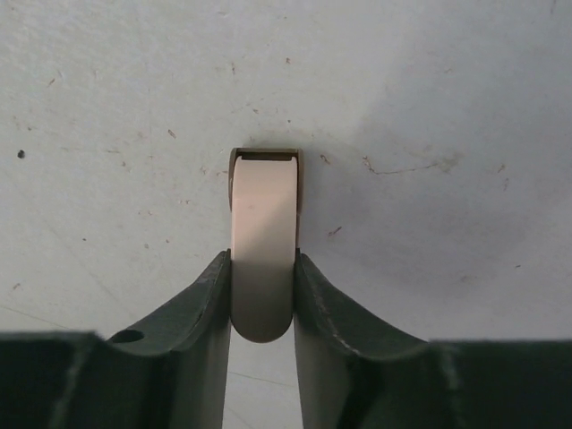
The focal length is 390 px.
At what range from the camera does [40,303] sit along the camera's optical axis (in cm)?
19.7

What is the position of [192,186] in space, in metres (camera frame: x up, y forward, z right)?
(0.012, 0.164, -0.040)

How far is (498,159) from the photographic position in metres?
0.17

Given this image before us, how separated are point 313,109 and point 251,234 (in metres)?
0.06

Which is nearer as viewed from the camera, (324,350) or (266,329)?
(324,350)

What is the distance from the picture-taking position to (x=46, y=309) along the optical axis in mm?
200

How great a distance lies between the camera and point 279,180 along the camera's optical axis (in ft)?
0.43

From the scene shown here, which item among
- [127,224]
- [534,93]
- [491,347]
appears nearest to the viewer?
[491,347]

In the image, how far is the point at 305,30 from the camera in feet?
0.44

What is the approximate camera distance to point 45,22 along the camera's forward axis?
0.414 ft

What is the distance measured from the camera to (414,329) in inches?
8.75

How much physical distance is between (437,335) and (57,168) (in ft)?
0.70

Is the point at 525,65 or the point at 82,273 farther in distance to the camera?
the point at 82,273

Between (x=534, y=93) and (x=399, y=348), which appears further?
(x=534, y=93)

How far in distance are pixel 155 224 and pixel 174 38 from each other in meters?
0.08

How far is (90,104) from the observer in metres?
0.14

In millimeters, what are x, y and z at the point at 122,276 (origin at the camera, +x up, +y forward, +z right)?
(-31, 190, -83)

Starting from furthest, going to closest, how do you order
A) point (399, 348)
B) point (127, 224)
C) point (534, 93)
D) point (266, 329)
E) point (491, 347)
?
point (127, 224)
point (534, 93)
point (266, 329)
point (399, 348)
point (491, 347)

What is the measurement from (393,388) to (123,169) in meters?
0.14

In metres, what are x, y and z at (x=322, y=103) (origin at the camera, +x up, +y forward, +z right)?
(0.042, 0.148, 0.014)

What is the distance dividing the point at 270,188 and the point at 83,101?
0.261 ft

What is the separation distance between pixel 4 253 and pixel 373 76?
18.6 cm

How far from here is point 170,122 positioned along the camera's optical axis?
0.15 metres
